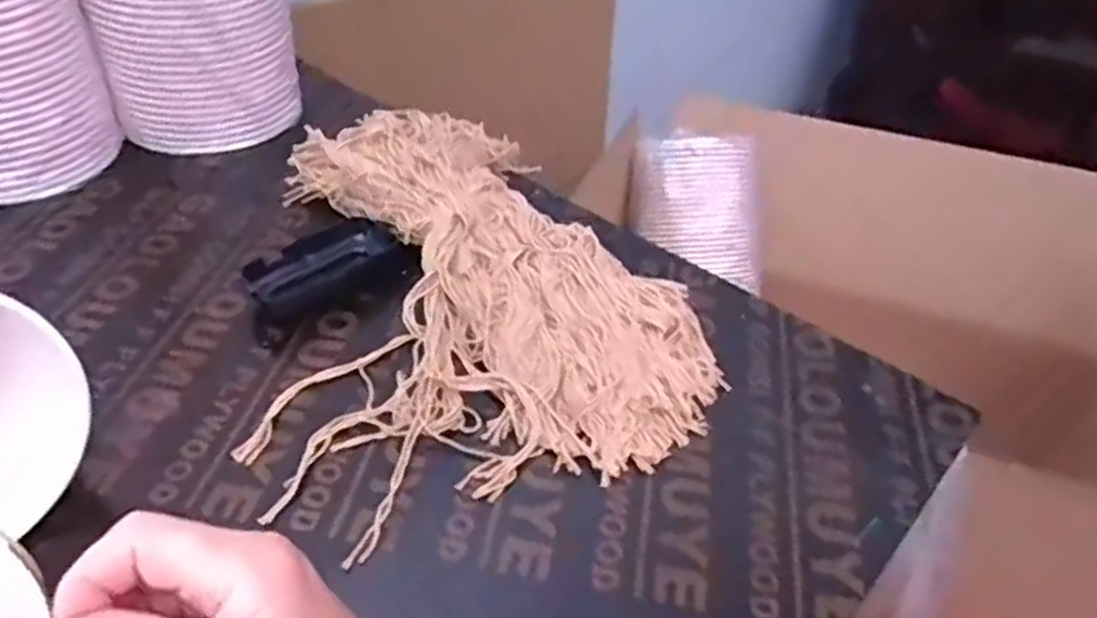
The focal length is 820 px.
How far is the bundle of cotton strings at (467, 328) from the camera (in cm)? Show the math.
Opposite edges: (253, 431), (707, 428)
Actual size ≈ 31.6 cm
Size in the image = √((707 − 253)² + (431 − 428)²) = 454 px
Depth = focal length × actual size / size in the image = 820 × 31.6 / 454 = 57.1 cm
